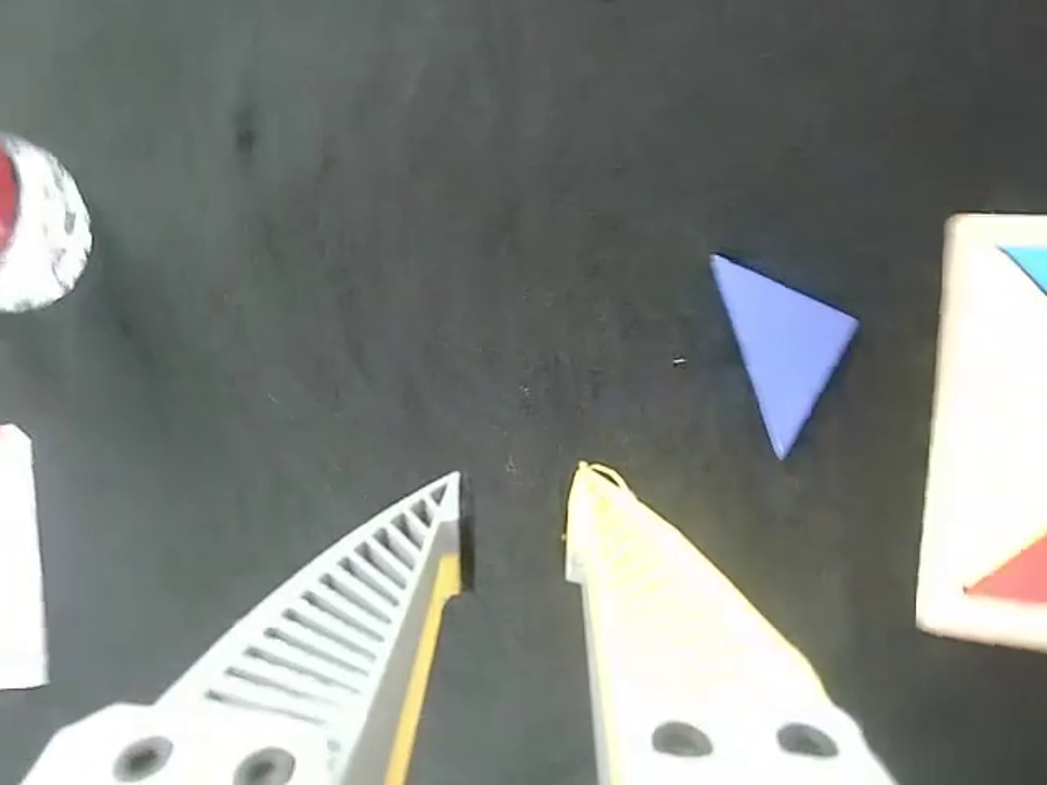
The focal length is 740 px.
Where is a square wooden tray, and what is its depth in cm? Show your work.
Location: (969, 426)
Endpoints: (981, 215), (981, 641)
Apparent span = 641 - 215 = 426 px
Real span ~ 12.7 cm
Depth = focal length * real span / apparent span = 740 * 12.7 / 426 = 22.1 cm
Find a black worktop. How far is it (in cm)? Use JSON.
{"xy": [329, 246], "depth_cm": 27.0}
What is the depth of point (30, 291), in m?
0.287
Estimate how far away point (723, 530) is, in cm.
23.9
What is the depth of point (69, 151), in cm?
29.9
